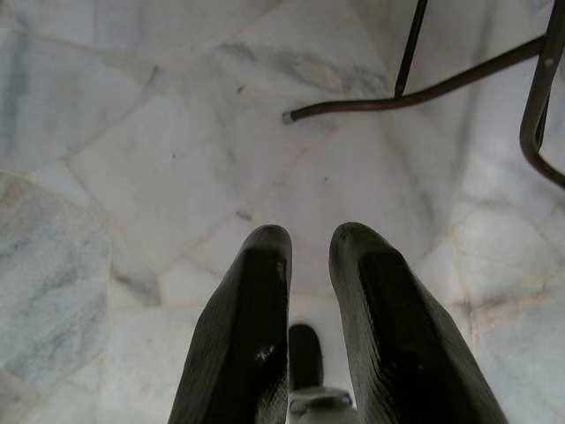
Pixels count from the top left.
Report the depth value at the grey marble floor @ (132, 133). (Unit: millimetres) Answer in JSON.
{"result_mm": 773}

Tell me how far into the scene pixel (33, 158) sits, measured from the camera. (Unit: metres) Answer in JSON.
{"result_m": 0.776}

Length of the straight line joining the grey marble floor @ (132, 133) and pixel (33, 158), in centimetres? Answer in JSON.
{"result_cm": 22.6}

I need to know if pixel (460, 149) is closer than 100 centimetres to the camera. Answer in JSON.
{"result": true}

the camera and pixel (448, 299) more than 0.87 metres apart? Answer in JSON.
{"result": false}

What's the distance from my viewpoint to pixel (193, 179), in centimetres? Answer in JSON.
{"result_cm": 73.5}

